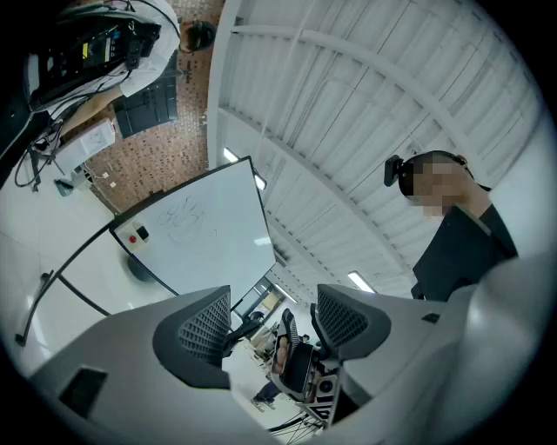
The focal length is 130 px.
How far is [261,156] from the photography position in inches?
90.37

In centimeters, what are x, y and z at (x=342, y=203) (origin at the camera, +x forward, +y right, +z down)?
(168.0, 91.4, -21.7)

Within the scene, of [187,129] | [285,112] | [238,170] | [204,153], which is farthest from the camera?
[204,153]

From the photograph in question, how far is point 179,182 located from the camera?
8.871 feet

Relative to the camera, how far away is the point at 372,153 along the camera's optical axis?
4.083ft

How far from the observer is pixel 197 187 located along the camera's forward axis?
2.101 ft

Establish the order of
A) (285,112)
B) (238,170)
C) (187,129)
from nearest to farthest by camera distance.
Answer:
(238,170) → (285,112) → (187,129)

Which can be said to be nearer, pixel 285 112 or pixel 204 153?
pixel 285 112

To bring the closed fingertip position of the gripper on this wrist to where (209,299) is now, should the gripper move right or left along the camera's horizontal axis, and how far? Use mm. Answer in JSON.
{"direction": "left", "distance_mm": 48}

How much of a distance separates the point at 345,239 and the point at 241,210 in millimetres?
2019

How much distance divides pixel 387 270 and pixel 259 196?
8.446ft

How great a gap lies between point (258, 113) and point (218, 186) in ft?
6.431

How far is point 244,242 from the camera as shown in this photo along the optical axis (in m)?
1.037

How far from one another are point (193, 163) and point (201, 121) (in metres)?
1.024

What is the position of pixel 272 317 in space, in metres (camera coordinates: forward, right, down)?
(4.511, -0.117, 3.919)

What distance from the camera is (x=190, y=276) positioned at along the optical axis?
2.403 feet

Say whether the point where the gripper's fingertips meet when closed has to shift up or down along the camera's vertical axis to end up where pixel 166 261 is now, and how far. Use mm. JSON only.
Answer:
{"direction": "down", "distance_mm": 182}

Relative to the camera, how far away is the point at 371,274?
7.154 ft

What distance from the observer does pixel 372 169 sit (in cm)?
134.1

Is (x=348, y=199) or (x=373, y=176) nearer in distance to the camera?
(x=373, y=176)

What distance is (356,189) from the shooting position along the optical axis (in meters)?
1.618

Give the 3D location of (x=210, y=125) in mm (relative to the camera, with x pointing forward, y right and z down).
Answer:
(2224, -1365, -1964)

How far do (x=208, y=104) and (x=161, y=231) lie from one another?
8.679 feet

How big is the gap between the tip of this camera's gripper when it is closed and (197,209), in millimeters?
733

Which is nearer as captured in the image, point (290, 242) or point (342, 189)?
point (342, 189)

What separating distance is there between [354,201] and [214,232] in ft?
5.984

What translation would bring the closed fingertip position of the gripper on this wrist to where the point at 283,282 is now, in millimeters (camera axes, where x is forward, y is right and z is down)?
(4873, 293, 2512)
